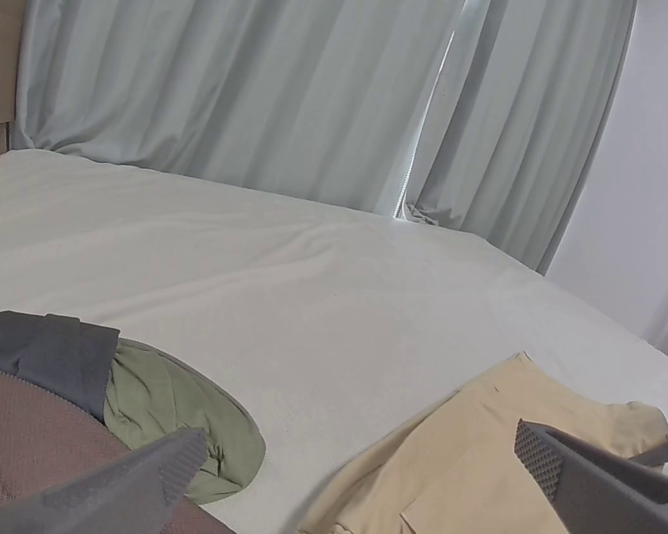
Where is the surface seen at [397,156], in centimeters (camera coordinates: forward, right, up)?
(130.5, 25.6, 45.4)

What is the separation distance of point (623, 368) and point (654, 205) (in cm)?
160.1

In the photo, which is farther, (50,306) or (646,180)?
(646,180)

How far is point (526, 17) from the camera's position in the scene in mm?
1141

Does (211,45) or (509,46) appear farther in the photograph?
(509,46)

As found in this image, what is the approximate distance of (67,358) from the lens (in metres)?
0.20

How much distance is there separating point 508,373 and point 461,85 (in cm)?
125.3

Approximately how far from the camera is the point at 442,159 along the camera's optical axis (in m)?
1.41

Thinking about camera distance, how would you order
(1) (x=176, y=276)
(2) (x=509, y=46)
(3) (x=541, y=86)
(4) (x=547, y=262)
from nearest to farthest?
(1) (x=176, y=276), (2) (x=509, y=46), (3) (x=541, y=86), (4) (x=547, y=262)

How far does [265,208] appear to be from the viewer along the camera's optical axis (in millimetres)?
920

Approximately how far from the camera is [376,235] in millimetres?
1004

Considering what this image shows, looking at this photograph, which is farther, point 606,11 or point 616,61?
point 616,61

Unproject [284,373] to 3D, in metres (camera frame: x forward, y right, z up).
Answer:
(0.339, -0.052, -0.112)

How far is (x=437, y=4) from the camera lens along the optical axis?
1.03 m

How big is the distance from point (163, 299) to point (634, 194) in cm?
237.8

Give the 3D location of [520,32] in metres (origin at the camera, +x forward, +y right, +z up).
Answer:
(1.169, 0.828, 1.068)

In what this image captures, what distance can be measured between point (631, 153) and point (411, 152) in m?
1.54

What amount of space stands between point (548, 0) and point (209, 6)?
5.110ft

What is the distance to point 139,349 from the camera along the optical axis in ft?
0.86

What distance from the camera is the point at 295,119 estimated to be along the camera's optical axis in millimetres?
1090

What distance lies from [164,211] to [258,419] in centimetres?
54.2

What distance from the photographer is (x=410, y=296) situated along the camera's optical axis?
0.62 m

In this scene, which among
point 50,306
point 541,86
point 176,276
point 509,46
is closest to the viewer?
point 50,306
